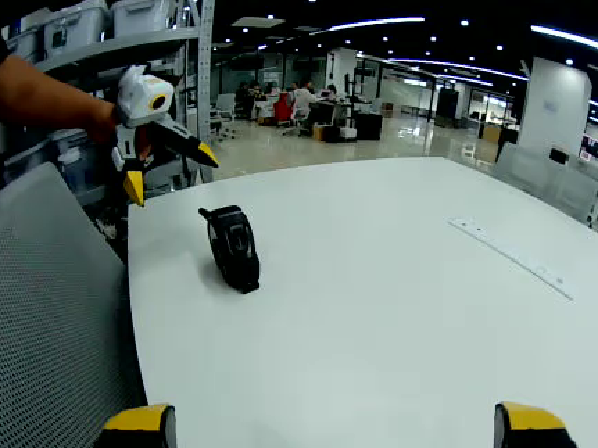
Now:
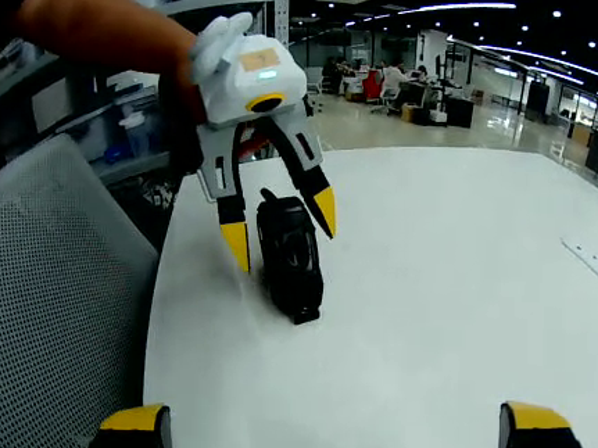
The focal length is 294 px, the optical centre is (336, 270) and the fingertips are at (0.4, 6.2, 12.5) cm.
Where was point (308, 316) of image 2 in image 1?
[251, 288]
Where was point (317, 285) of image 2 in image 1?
[255, 264]
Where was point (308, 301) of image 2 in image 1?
[251, 277]
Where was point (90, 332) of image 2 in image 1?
[78, 336]
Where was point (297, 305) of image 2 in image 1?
[243, 281]
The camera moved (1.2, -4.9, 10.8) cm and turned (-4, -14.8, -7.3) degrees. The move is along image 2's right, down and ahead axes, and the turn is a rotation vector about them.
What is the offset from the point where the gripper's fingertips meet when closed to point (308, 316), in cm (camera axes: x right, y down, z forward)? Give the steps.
In image 1: (251, 288)
Lens distortion: small
With the camera's turn undone = (251, 288) rotated by (4, 14.8, 7.3) degrees = (329, 261)
Parallax in y = 261 - 316 = -55 px
Pixels from centre = 261 - 270 = -9 px
Depth = (focal length · move down - pixels from centre · move ahead) / parallax = (294 · (-4.9) - (-9) · 10.8) / (-55) = (-1440.6 - (-97.2)) / (-55) = -1343.4 / (-55) = 24.4 cm
Right of the camera = (x - centre x) · depth / focal length = (308 - 336) · 24.4 / 294 = -2.3 cm
Down from the camera = (y - centre y) · depth / focal length = (316 - 270) · 24.4 / 294 = 3.8 cm
Offset = (right, down, depth) - fingertips = (-2.3, 3.8, 24.4) - (0.4, 6.2, 12.5) = (-2.7, -2.4, 11.9) cm
Between the fingers? no
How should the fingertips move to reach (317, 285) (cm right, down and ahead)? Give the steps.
In image 1: (255, 264)
Lens distortion: small
With the camera's turn undone = (255, 264) rotated by (4, 14.8, 7.3) degrees = (335, 239)
Parallax in y = 239 - 285 = -46 px
Pixels from centre = 239 - 270 = -31 px
Depth = (focal length · move down - pixels from centre · move ahead) / parallax = (294 · (-4.9) - (-31) · 10.8) / (-46) = (-1440.6 - (-334.8)) / (-46) = -1105.8 / (-46) = 24.0 cm
Right of the camera = (x - centre x) · depth / focal length = (317 - 336) · 24.0 / 294 = -1.6 cm
Down from the camera = (y - centre y) · depth / focal length = (285 - 270) · 24.0 / 294 = 1.2 cm
Offset = (right, down, depth) - fingertips = (-1.6, 1.2, 24.0) - (0.4, 6.2, 12.5) = (-2.0, -5.0, 11.5) cm
Between the fingers? no
